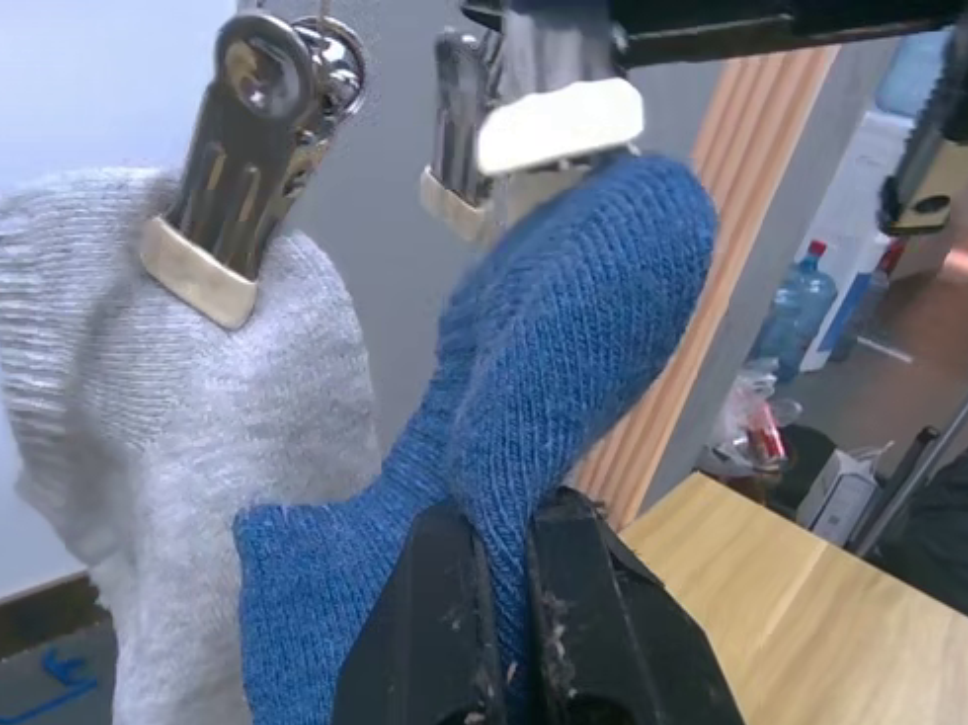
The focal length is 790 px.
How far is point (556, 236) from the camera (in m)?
0.097
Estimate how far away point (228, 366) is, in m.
0.156
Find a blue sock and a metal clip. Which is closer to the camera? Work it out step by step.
Blue sock: at (544, 376), depth ≈ 8.9 cm
Metal clip: at (540, 107), depth ≈ 11.8 cm
Depths: 8.9 < 11.8
Answer: blue sock
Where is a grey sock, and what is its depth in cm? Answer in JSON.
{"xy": [186, 512], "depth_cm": 15.6}
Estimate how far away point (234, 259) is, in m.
0.153
